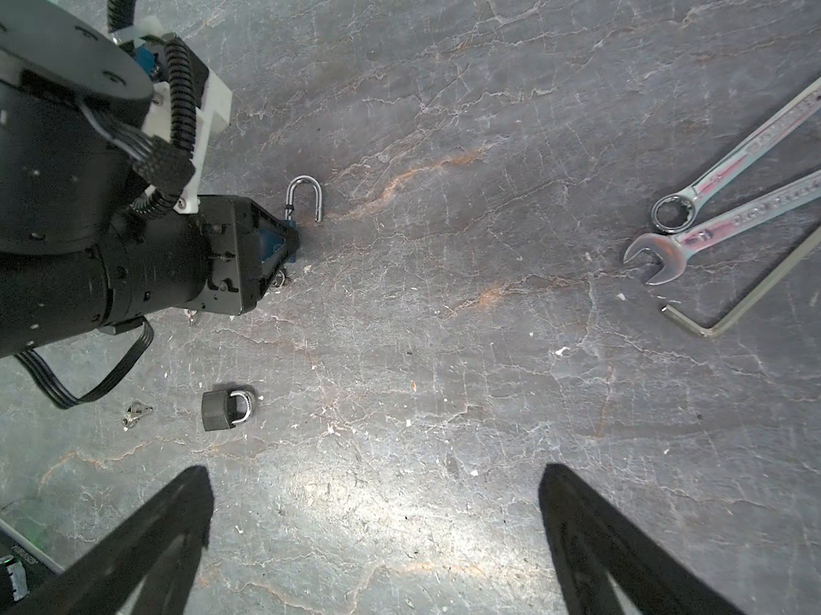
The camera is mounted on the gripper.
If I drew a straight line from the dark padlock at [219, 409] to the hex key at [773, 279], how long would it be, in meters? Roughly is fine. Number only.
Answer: 0.38
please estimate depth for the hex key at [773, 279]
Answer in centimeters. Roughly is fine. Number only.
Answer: 19
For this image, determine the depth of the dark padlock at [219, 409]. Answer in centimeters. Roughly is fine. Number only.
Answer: 30
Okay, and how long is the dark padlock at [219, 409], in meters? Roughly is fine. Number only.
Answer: 0.05
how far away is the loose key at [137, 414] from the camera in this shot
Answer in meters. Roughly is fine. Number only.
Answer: 0.35
